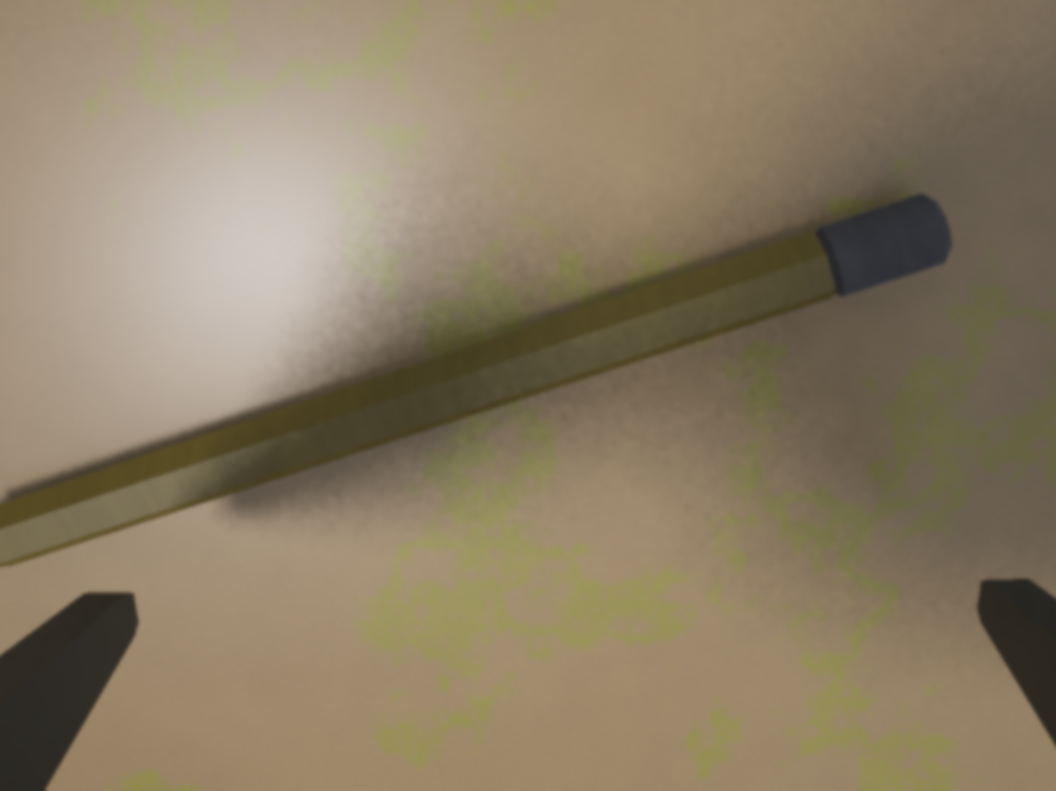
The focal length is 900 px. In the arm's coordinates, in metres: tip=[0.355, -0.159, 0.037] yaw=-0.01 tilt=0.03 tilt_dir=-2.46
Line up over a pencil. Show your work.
Pencil: pixel (480, 377)
Where the gripper would land: (563, 520)
Error right in the picture: about -0.010 m
Error up in the picture: about 0.025 m
Picture right, in the arm's axes = (cos(yaw), sin(yaw)) = (cos(-0.01), sin(-0.01)) = (1.000, -0.010)
Picture up, in the arm's axes = (-sin(yaw), cos(yaw)) = (0.010, 1.000)
Move = error right * picture right + error up * picture up = -0.010 * (1.000, -0.010) + 0.025 * (0.010, 1.000) = (-0.010, 0.025) m
Goal = tip + move = (0.355, -0.159) + (-0.010, 0.025) = (0.345, -0.134) m
Length of the move = sqrt((-0.010)^2 + 0.025^2) = 0.027 m
Already lined up (within 0.02 m)? 0.027 >= 0.02, so no
